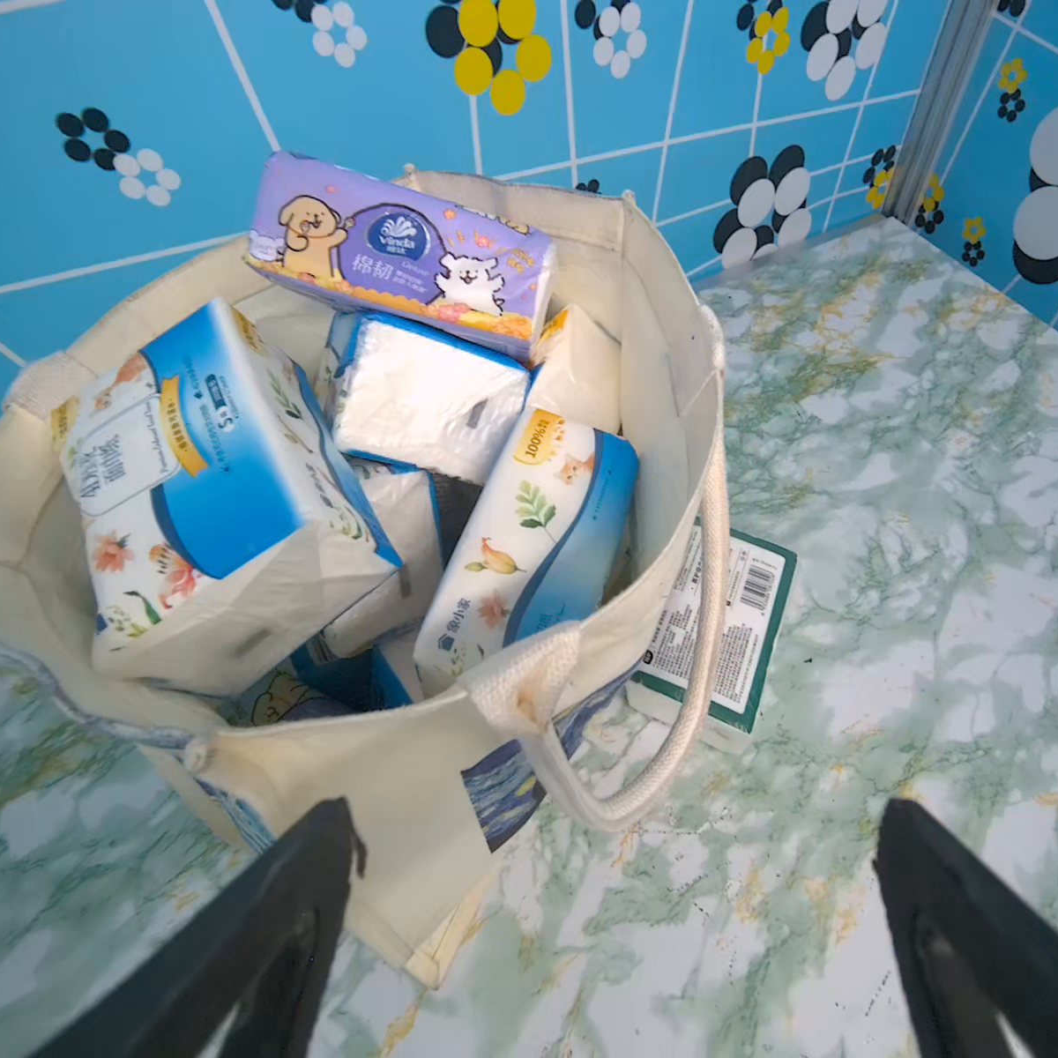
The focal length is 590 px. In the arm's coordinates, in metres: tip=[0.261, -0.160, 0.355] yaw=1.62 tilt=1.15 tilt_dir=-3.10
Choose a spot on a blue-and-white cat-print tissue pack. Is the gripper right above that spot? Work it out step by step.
Blue-and-white cat-print tissue pack: pixel (235, 541)
Spot straight below the gripper: (602, 959)
Offset right in the image ≈ -0.129 m
Offset up in the image ≈ 0.099 m
Image right, in the arm's axes = (cos(yaw), sin(yaw)) = (cos(1.62), sin(1.62)) = (-0.049, 0.999)
Image up, in the arm's axes = (-sin(yaw), cos(yaw)) = (-0.999, -0.049)
Move = offset right × image right + offset up × image up = -0.129 × (-0.049, 0.999) + 0.099 × (-0.999, -0.049) = (-0.093, -0.134) m
Goal = tip + move = (0.261, -0.160) + (-0.093, -0.134) = (0.168, -0.294) m
Distance to move = √((-0.093)² + (-0.134)²) = 0.163 m
Lined up (within 0.02 m)? 0.163 ≥ 0.02, so no
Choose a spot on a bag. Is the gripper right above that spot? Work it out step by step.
Bag: pixel (429, 765)
Spot straight below the gripper: (602, 959)
Offset right in the image ≈ -0.060 m
Offset up in the image ≈ 0.040 m
Image right, in the arm's axes = (cos(yaw), sin(yaw)) = (cos(1.62), sin(1.62)) = (-0.049, 0.999)
Image up, in the arm's axes = (-sin(yaw), cos(yaw)) = (-0.999, -0.049)
Move = offset right × image right + offset up × image up = -0.060 × (-0.049, 0.999) + 0.040 × (-0.999, -0.049) = (-0.037, -0.062) m
Goal = tip + move = (0.261, -0.160) + (-0.037, -0.062) = (0.224, -0.222) m
Distance to move = √((-0.037)² + (-0.062)²) = 0.072 m
Lined up (within 0.02 m)? 0.072 ≥ 0.02, so no
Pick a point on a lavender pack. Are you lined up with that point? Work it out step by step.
Lavender pack: pixel (353, 240)
Spot straight below the gripper: (602, 959)
Offset right in the image ≈ -0.114 m
Offset up in the image ≈ 0.239 m
Image right, in the arm's axes = (cos(yaw), sin(yaw)) = (cos(1.62), sin(1.62)) = (-0.049, 0.999)
Image up, in the arm's axes = (-sin(yaw), cos(yaw)) = (-0.999, -0.049)
Move = offset right × image right + offset up × image up = -0.114 × (-0.049, 0.999) + 0.239 × (-0.999, -0.049) = (-0.233, -0.126) m
Goal = tip + move = (0.261, -0.160) + (-0.233, -0.126) = (0.028, -0.286) m
Distance to move = √((-0.233)² + (-0.126)²) = 0.265 m
Lined up (within 0.02 m)? 0.265 ≥ 0.02, so no
